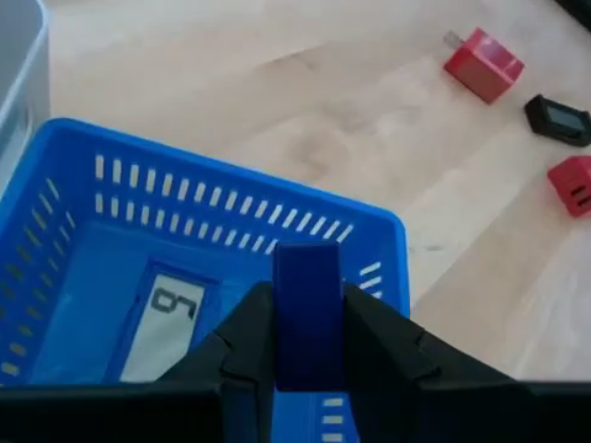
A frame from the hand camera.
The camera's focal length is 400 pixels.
Can you tell how far the red plug at (x=482, y=65) is from the camera? Answer: 33.8cm
Can you tell how far the blue slotted plastic basket at (x=127, y=211) is from the camera? Answer: 19.7cm
What's the actual width across the red plug at (x=482, y=65)? Answer: 4.7cm
